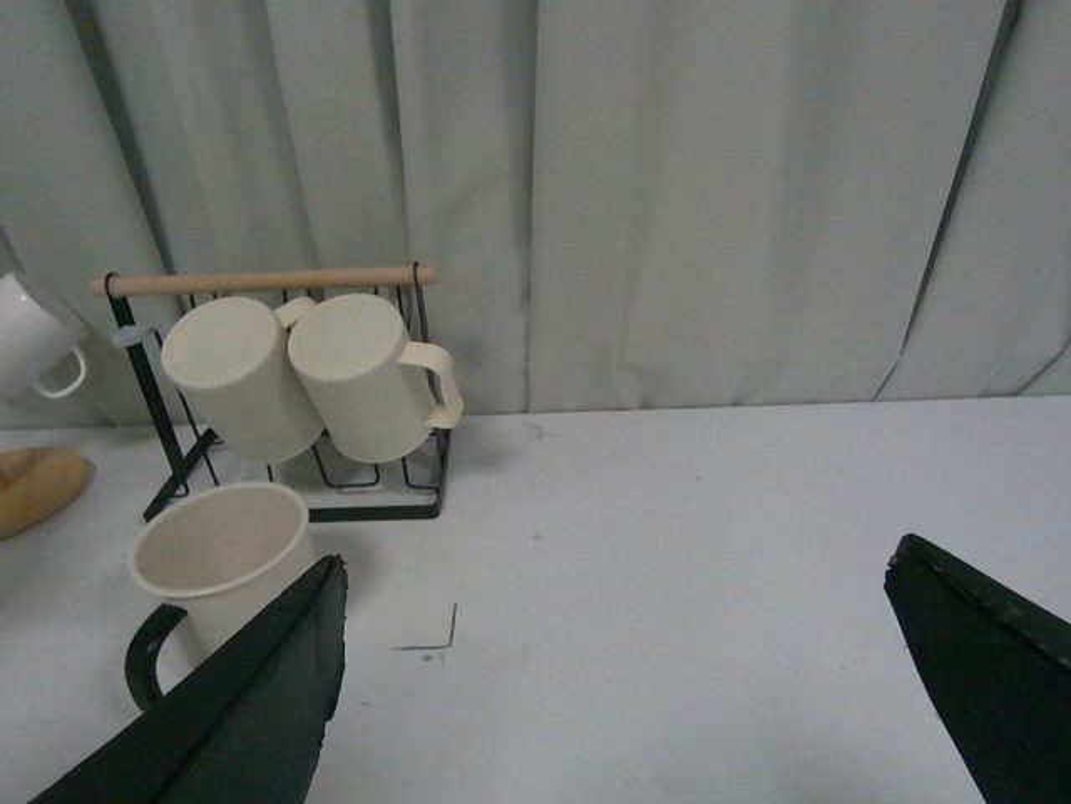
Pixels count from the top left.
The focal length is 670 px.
**Using clock directions with 12 straight ahead, is the cup nearer 9 o'clock or 3 o'clock for someone in front of the camera facing it?**
3 o'clock

**Sliding the cup straight sideways out of the frame, which way is the longer trip, right or left?**
right

